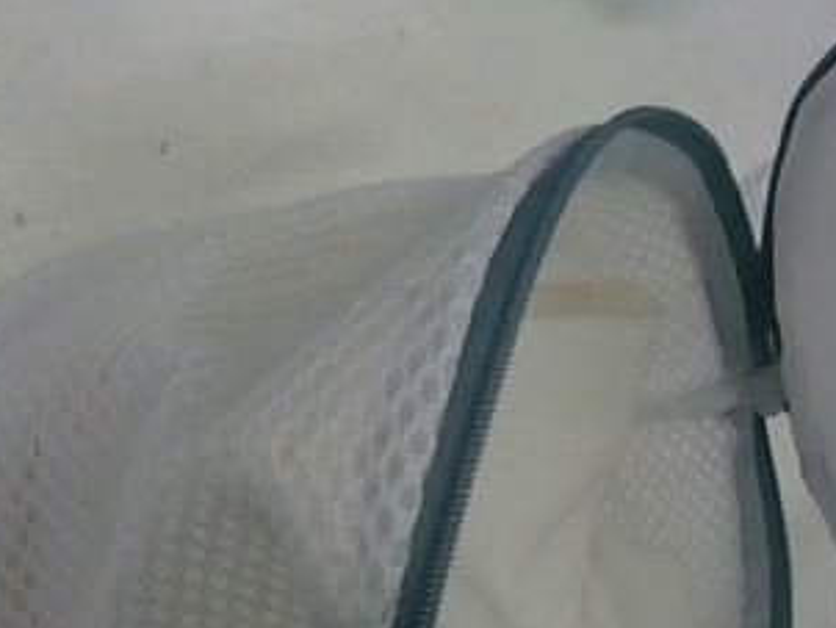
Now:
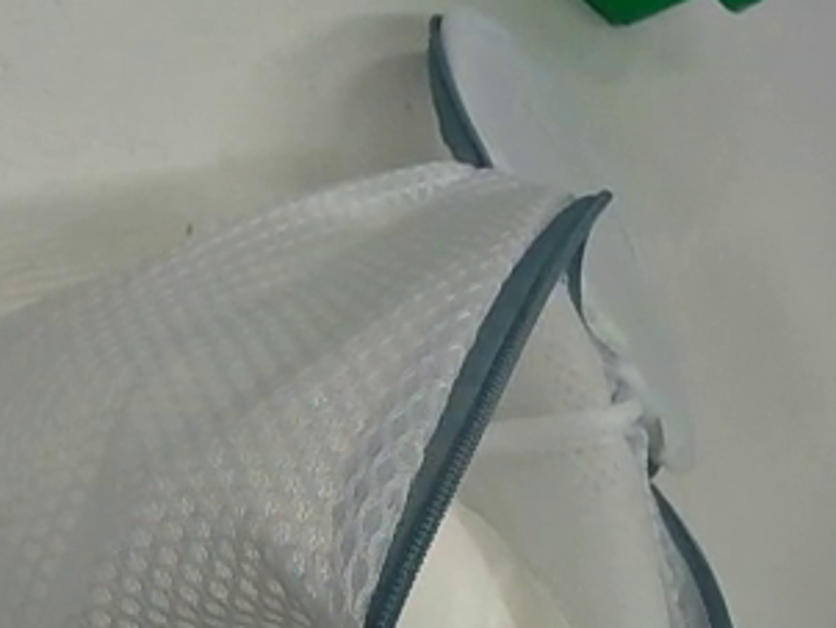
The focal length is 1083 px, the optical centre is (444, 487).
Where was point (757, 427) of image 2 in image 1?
hidden
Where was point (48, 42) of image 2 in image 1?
out of view
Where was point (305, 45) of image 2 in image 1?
out of view
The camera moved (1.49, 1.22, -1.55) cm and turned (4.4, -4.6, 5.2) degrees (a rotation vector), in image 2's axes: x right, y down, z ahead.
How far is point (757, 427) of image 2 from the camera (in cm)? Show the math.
Match in image 1: hidden, so can't triangulate
Depth by eye ≈ 47.5 cm
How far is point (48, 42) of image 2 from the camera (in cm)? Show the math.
Match in image 1: out of view, so can't triangulate
Depth by eye ≈ 27.1 cm
